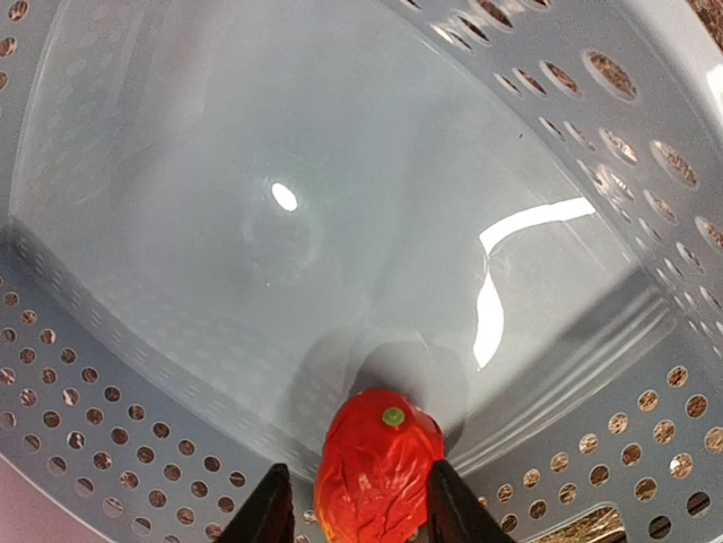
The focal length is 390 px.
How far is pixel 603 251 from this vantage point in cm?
11.0

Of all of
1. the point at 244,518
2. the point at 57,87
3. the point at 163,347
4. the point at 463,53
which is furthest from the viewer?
the point at 163,347

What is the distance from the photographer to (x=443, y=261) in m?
0.121

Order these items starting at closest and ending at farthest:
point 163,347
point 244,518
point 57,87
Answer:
point 244,518 < point 57,87 < point 163,347

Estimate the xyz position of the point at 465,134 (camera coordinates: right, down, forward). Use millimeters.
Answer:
(32, -39, 102)

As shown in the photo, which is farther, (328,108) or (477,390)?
(477,390)

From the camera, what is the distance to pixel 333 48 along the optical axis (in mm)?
97

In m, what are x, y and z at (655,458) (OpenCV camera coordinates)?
(0.102, 0.062, 0.092)

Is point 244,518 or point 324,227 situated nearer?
point 244,518

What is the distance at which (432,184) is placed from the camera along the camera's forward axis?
111mm

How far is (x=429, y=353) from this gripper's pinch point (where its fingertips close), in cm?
5.8

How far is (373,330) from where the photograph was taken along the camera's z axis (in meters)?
0.137

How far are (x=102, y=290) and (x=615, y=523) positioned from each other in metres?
0.345

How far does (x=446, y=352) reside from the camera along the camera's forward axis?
0.449 ft

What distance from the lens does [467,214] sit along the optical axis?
4.46 inches

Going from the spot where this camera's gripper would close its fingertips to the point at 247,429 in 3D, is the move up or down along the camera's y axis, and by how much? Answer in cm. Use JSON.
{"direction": "down", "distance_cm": 2.3}

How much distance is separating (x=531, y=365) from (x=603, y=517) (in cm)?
17.0

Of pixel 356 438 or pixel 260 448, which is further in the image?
pixel 260 448

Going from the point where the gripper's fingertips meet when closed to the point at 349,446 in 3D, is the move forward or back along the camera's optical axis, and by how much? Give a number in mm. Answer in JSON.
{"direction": "forward", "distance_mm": 27}

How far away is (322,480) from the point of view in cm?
12.2

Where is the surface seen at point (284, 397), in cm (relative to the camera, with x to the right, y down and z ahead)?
(-2.9, 5.4, 16.1)

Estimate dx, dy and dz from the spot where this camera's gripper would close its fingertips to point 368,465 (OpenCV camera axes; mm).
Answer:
(3, 8, 22)

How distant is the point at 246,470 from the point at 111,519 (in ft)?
0.240

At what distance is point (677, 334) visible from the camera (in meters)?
0.105

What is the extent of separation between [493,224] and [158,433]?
0.559 ft

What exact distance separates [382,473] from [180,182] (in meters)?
0.118

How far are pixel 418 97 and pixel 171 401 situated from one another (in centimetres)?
17.2
